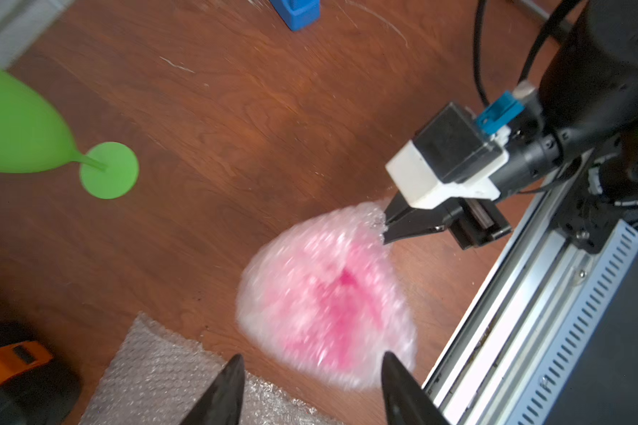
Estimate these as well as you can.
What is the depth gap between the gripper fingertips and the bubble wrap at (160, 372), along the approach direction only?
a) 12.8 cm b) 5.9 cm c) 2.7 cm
a)
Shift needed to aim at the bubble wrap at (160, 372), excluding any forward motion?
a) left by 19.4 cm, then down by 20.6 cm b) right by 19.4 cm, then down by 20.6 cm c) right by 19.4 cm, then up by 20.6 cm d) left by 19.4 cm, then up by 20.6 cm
a)
